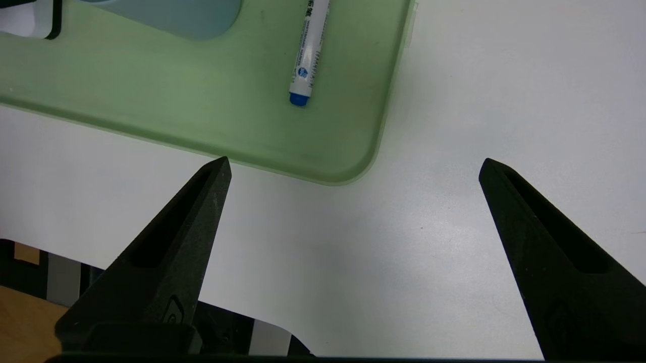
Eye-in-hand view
**Check whether the distance from the camera to the surface at (306, 39) is below 400 mm.**
yep

**Say the depth of the surface at (109, 67). I need it in millimetres.**
The camera sees the surface at (109, 67) at a depth of 279 mm.

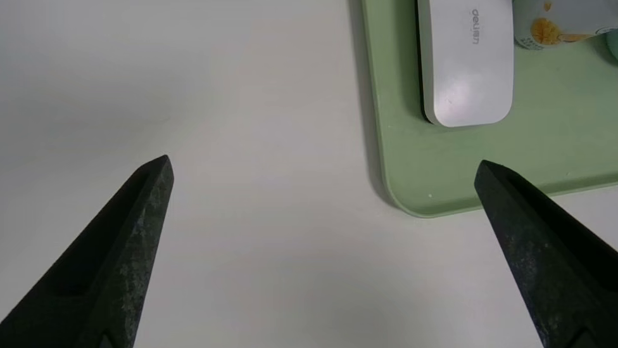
**Check whether the distance from the camera to the surface at (211, 66) is below 150 mm.**
nope

**Say the depth of the surface at (461, 89). I need it in millimetres.**
The camera sees the surface at (461, 89) at a depth of 285 mm.

